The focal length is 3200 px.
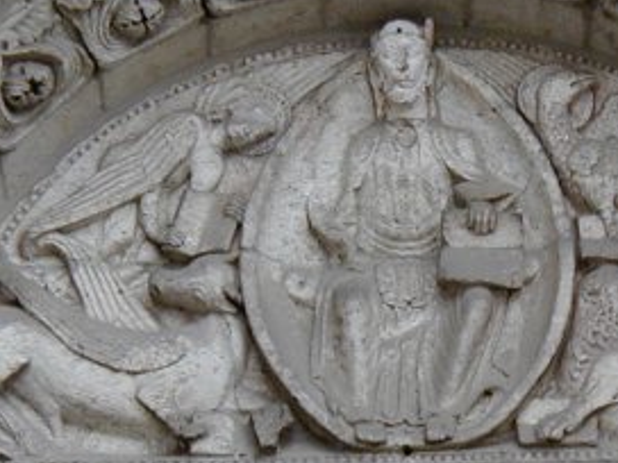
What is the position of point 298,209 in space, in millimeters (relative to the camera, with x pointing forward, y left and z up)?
(8438, 27, 57)

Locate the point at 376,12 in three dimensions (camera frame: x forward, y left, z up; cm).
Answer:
(870, -18, 59)

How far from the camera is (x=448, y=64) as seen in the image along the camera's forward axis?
8.65 meters

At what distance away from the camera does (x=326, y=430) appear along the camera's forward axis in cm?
800

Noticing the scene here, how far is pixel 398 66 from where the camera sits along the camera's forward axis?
28.0 ft

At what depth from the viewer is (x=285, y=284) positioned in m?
8.30

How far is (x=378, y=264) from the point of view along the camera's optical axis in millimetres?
8297

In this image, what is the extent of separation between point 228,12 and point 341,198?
0.61 metres

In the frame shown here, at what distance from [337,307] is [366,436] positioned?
391 mm

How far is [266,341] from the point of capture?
814 cm

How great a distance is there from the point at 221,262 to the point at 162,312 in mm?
201

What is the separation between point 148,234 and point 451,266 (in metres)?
0.81

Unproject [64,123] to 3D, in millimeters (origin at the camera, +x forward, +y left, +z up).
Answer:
(8516, 649, 286)

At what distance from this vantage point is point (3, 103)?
27.4 feet

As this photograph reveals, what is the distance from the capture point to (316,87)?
8.66m

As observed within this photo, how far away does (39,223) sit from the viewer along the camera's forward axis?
8.44 m

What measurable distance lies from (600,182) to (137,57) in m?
1.28

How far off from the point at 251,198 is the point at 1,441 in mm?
951
